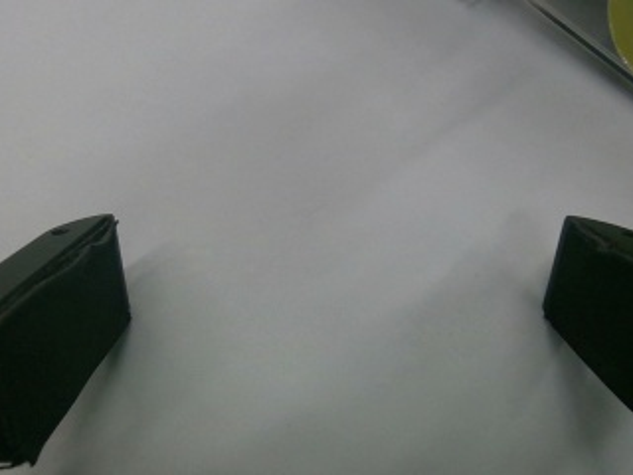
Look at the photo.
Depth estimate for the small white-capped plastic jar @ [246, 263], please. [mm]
Not in view.
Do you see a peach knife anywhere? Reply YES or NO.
NO.
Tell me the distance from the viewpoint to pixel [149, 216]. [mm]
About 105mm.
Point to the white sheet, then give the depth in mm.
[285, 127], 116mm
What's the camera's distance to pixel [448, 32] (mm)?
About 131mm.
